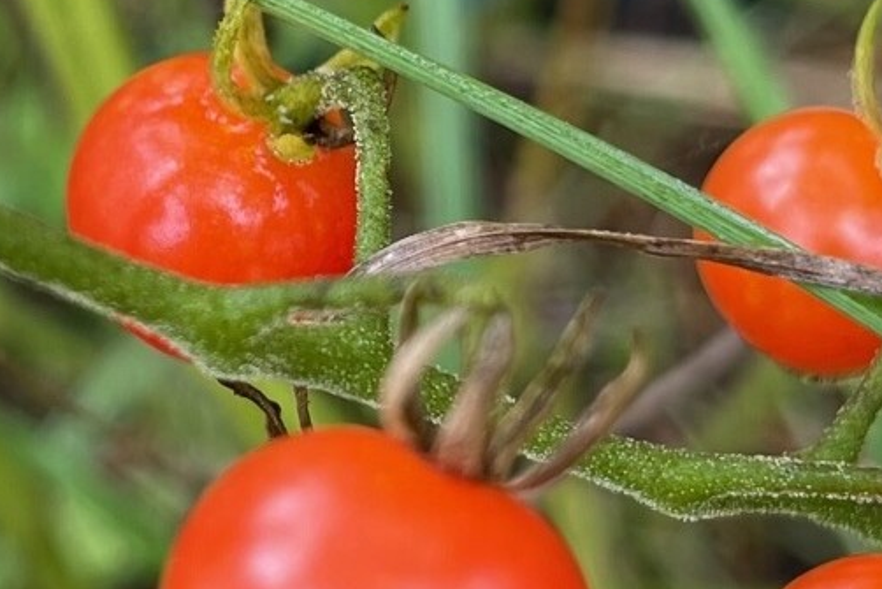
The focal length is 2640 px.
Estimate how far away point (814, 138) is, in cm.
16.0
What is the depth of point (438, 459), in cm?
13.2
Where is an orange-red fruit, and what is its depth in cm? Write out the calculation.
Location: (823, 220)
Edge pixels: (805, 373), (821, 111)
Span in the image = √((821 - 805)² + (373 - 111)²) = 262 px
Actual span ≈ 1.6 cm
Distance from the camera = focal length · actual span / span in the image = 2640 · 1.6 / 262 = 16.1 cm
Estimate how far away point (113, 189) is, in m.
0.15
